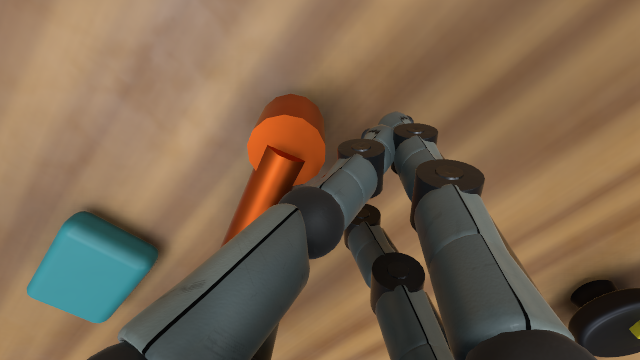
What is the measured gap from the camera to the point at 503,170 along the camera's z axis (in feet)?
0.608

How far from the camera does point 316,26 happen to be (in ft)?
0.473

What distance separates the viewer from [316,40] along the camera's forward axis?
0.483ft

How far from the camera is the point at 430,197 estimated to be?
7.4 centimetres

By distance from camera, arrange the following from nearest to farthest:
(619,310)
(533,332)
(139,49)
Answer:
(533,332) → (139,49) → (619,310)

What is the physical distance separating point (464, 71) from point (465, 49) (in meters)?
0.011

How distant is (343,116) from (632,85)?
0.157 meters

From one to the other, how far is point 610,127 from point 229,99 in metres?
0.219

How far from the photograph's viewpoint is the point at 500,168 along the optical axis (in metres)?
0.185

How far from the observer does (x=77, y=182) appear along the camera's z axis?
0.188m

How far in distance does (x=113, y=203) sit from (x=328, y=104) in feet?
0.516

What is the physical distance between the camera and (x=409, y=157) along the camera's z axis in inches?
3.76

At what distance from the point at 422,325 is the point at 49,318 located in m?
0.329

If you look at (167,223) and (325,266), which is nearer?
(167,223)

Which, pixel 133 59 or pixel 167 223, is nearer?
pixel 133 59

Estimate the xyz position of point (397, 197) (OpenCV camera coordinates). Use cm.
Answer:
(5.1, 1.2, 19.5)

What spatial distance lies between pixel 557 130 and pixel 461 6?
9.5 centimetres

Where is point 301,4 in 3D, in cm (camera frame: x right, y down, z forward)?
(-0.9, -8.3, 13.9)

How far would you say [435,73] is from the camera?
0.155 meters

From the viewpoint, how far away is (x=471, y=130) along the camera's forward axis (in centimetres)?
17.2

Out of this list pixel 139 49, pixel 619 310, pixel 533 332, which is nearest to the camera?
pixel 533 332

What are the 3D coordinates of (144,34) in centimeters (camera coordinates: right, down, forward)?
(-8.7, -7.2, 14.5)

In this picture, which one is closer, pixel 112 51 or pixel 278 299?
pixel 278 299
